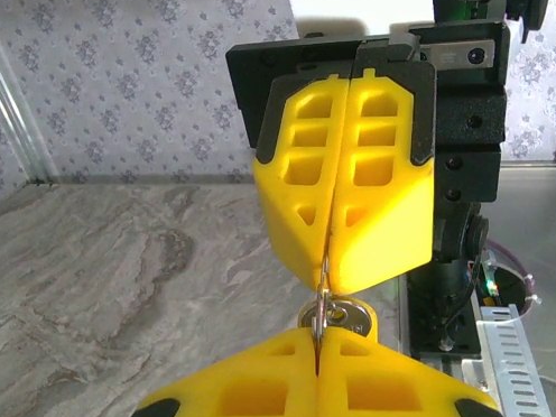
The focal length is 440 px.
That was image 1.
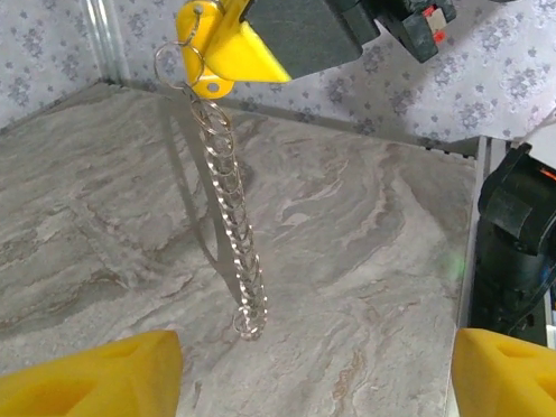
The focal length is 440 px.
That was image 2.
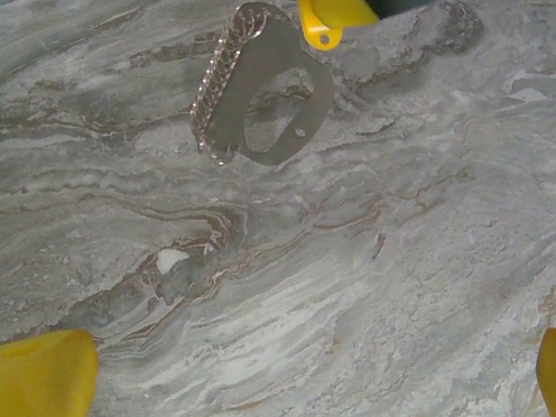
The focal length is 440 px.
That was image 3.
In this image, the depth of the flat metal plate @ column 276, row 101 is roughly 40.7 cm.
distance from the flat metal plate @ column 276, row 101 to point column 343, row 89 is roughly 6.7 cm
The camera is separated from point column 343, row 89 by 41.5 cm.
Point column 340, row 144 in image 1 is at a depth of 12.1 cm.
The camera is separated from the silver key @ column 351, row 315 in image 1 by 11.5 cm.
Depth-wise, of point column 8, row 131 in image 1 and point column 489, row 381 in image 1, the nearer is point column 489, row 381 in image 1.
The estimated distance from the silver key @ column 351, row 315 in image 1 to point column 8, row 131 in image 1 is 95.5 cm.
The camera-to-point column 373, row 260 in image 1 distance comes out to 10.9 cm.
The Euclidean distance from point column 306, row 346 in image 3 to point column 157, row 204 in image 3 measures 15.6 cm.
